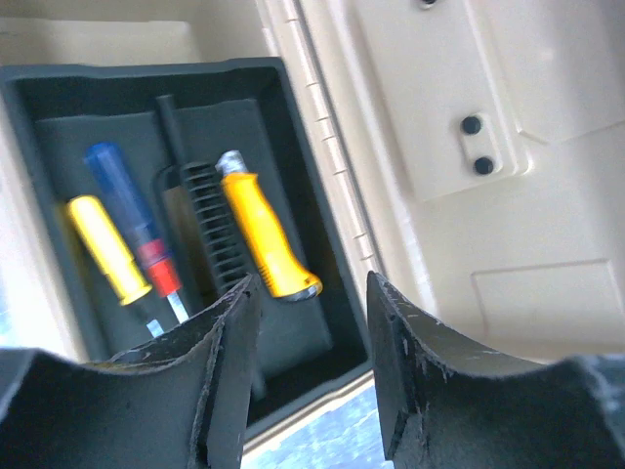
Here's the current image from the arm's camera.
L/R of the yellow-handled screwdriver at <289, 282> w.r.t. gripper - left
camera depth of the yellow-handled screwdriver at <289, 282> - 33 centimeters
